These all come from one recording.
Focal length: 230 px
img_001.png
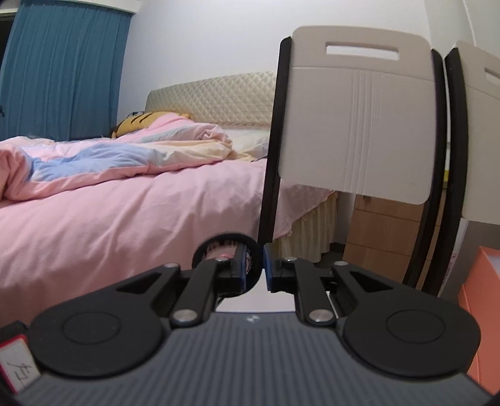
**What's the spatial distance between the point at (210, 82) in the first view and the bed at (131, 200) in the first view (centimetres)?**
approx. 150.4 centimeters

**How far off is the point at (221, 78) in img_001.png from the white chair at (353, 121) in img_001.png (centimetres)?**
approx. 138.9 centimeters

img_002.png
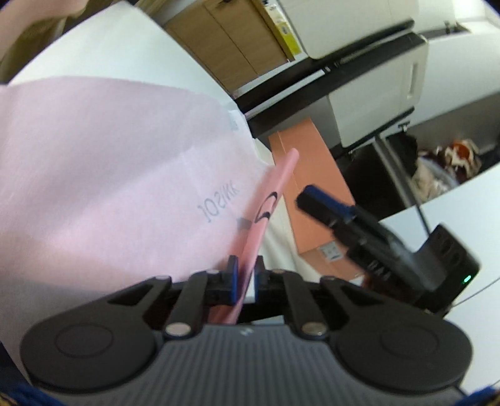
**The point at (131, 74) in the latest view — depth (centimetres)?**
approx. 16.1 centimeters

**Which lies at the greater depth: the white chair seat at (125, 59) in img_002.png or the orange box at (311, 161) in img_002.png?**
the orange box

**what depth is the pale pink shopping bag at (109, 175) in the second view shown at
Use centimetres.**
approx. 11.3 centimeters

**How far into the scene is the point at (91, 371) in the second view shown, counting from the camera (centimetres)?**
approx. 3.5 centimeters

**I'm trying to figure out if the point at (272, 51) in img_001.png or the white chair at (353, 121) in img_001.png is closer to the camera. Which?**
the white chair at (353, 121) in img_001.png

